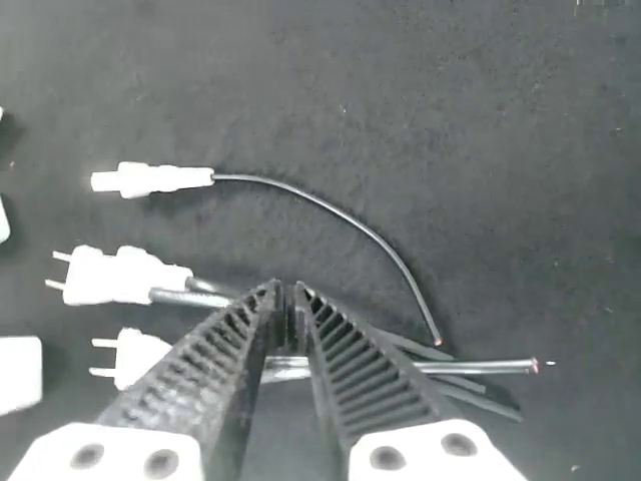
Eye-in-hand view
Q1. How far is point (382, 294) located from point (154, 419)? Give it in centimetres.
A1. About 12.1 centimetres.

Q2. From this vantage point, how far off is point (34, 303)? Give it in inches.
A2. About 8.7 inches.

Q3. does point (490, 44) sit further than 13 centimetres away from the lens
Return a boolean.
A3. True

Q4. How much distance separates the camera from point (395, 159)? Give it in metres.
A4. About 0.196 metres.

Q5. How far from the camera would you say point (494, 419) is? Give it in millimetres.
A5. About 173 millimetres.

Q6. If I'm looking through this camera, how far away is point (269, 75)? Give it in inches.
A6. About 8.4 inches.

